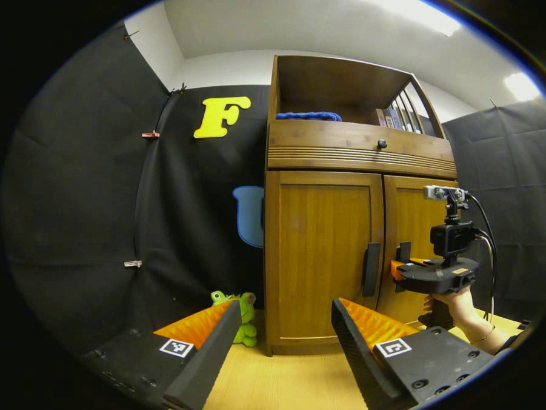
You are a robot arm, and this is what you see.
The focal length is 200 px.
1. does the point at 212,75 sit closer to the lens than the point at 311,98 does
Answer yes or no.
No
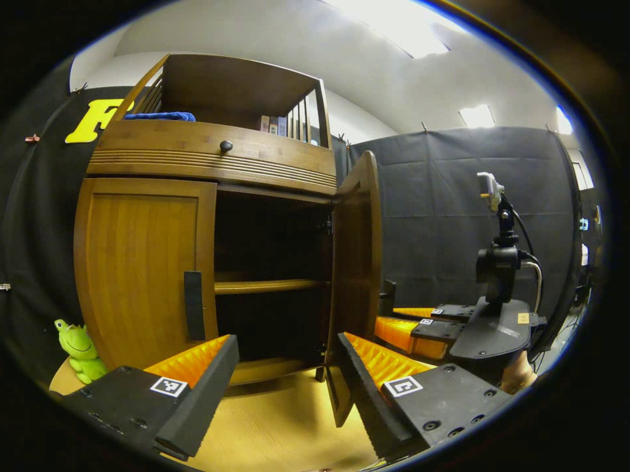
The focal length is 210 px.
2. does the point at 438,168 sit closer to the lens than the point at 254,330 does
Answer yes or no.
No
